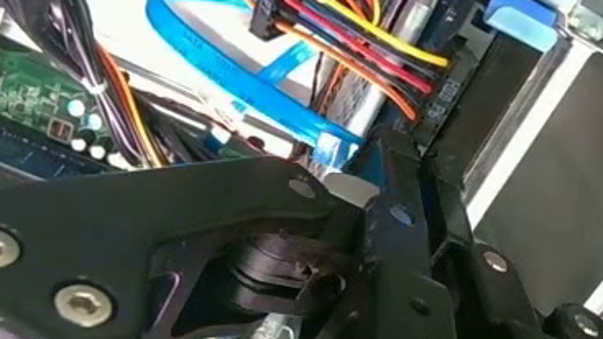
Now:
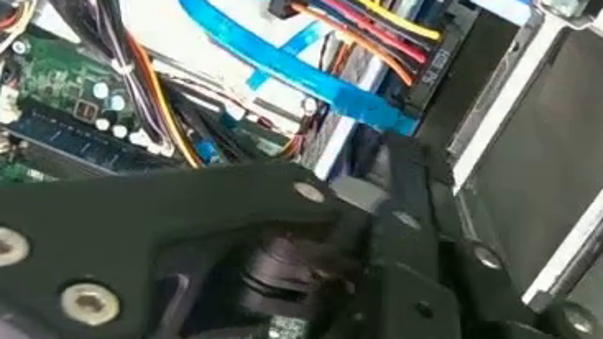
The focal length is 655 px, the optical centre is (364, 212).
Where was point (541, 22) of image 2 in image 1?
[567, 47]
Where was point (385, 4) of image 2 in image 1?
[384, 23]
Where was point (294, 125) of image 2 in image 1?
[287, 147]
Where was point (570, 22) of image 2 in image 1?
[602, 47]
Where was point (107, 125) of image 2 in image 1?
[84, 146]
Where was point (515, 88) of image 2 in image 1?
[536, 121]
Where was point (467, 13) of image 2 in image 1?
[481, 37]
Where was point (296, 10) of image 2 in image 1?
[281, 30]
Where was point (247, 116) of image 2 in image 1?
[234, 137]
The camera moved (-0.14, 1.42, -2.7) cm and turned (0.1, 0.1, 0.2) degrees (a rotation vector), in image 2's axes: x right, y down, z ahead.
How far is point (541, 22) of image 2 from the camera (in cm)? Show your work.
In image 1: (567, 47)
Lens distortion: small
Without the rotation = (567, 47) rotated by (-0.1, -0.1, -0.2) degrees = (565, 48)
Disparity in y = 48 - 22 = 26 px
Pixels from centre = 48 - 212 = -164 px
Depth = (focal length * move down - pixels from centre * move ahead) / disparity = (655 * 1.42 - (-164) * (-2.7)) / 26 = (930.1 - 442.8) / 26 = 487.3 / 26 = 18.7 cm
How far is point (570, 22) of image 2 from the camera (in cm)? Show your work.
In image 1: (602, 47)
Lens distortion: small
Without the rotation = (602, 47) rotated by (-0.1, -0.1, -0.2) degrees = (600, 47)
Disparity in x = 600 - 570 = 30 px
Pixels from centre = 600 - 364 = 236 px
Depth = (focal length * move right - pixels from centre * move ahead) / disparity = (655 * (-0.14) - 236 * (-2.7)) / 30 = (-91.7 - (-637.2)) / 30 = 545.5 / 30 = 18.2 cm
